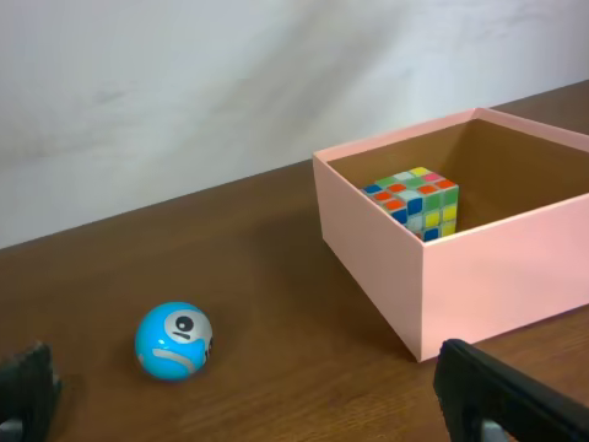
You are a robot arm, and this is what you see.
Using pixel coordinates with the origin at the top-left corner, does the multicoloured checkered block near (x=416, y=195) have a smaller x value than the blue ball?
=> No
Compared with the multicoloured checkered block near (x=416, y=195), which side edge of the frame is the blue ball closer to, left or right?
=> Left
